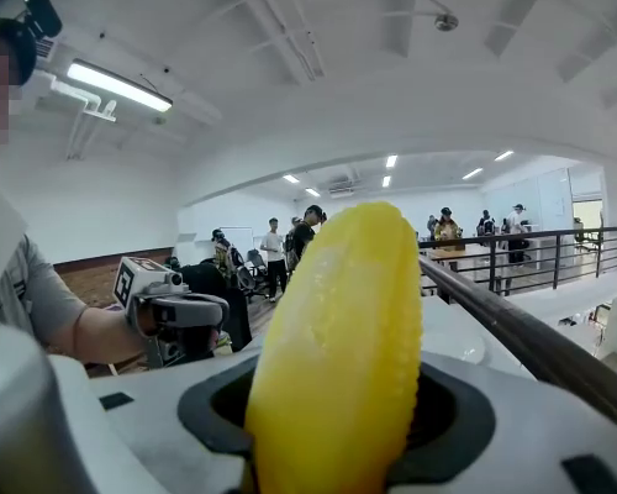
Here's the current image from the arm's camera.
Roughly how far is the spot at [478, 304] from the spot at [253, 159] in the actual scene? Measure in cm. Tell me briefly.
Measured in 3D, the distance from the spot at [478, 304] to the spot at [253, 159] is 282.6cm.
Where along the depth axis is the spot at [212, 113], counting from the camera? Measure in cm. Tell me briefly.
The spot at [212, 113] sits 236.1cm from the camera.
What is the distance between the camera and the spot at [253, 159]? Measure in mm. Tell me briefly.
In camera coordinates, the spot at [253, 159] has a depth of 2498mm.
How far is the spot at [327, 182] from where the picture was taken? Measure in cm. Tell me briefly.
From where the picture was taken, the spot at [327, 182] is about 537.3cm away.
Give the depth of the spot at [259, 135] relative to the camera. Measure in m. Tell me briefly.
From the lens, the spot at [259, 135] is about 2.430m away.
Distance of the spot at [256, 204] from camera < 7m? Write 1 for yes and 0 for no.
1
